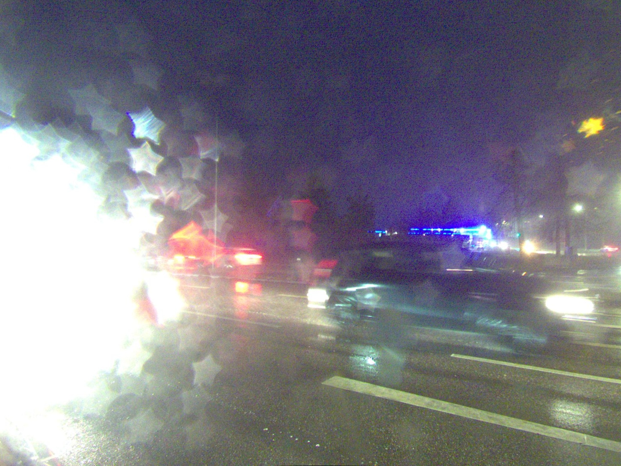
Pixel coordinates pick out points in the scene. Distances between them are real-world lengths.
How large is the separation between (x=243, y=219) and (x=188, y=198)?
905 cm

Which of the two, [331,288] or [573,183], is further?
[573,183]

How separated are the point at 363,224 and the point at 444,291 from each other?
34.9 meters

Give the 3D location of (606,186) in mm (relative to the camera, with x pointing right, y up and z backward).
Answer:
(25240, 3881, -32187)

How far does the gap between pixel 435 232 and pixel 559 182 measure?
10.4 meters

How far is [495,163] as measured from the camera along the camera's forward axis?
102ft

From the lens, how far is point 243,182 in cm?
5087

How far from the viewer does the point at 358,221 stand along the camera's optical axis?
40749 millimetres

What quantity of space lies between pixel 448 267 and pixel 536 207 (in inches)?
1153

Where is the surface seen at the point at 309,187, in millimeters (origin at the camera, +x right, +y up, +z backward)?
(-100, 5110, -45122)

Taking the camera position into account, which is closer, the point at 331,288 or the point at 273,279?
the point at 331,288

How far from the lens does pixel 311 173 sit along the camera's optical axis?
1751 inches

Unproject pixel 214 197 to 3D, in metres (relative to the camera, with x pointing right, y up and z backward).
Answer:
(-4.90, 1.75, -19.94)

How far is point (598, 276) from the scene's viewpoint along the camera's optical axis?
18.7 meters

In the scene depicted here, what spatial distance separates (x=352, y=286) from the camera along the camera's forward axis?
20.3 feet

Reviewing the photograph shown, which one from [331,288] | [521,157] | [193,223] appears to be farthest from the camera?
[193,223]

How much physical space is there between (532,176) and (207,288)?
2395cm

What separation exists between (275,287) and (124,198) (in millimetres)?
59368

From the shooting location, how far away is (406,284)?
18.7 ft

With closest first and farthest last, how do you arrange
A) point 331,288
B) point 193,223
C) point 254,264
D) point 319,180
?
point 331,288
point 254,264
point 319,180
point 193,223

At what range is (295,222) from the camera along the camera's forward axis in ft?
140

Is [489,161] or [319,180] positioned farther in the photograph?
[319,180]

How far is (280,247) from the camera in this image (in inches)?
1410
